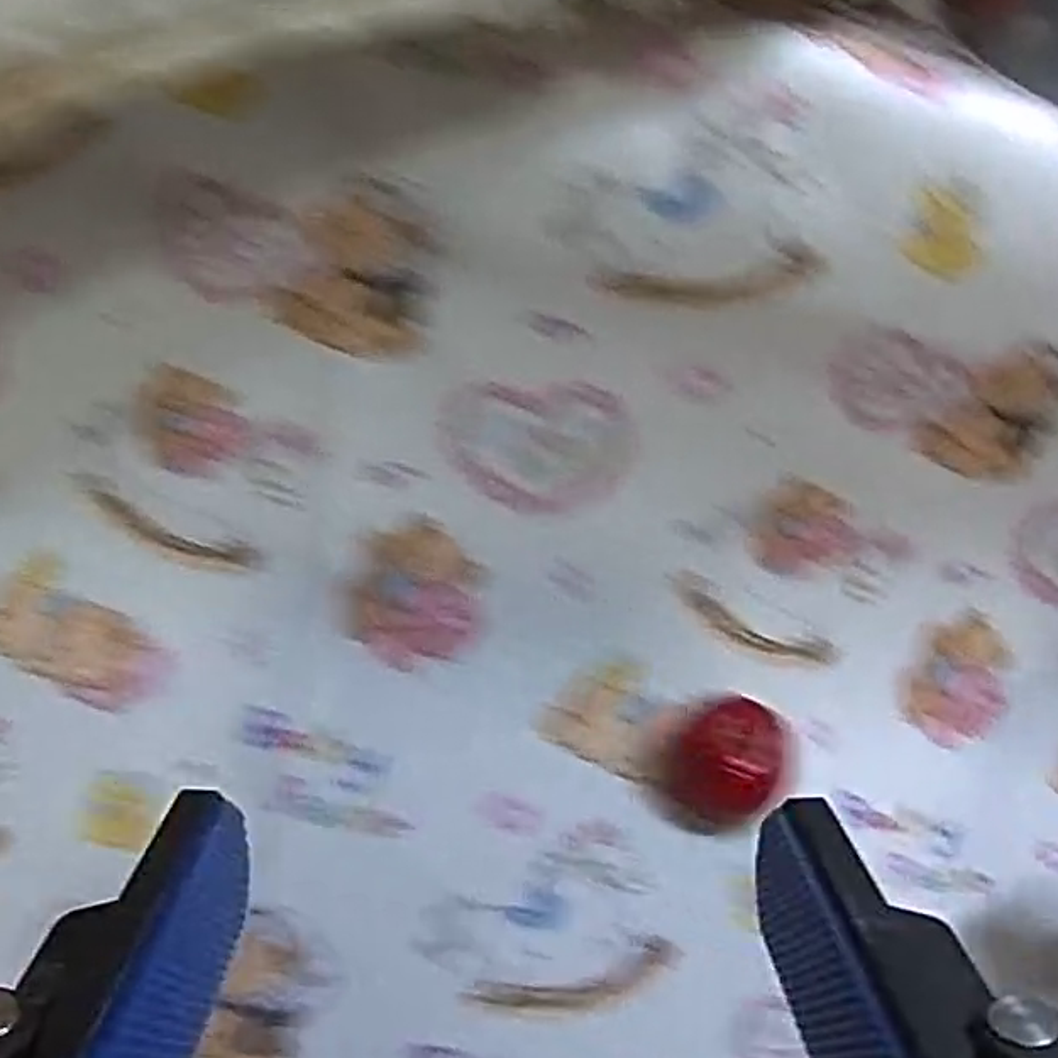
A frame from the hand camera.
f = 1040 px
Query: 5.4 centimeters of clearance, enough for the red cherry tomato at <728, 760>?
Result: Yes
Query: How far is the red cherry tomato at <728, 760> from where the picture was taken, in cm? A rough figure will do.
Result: Around 21 centimeters
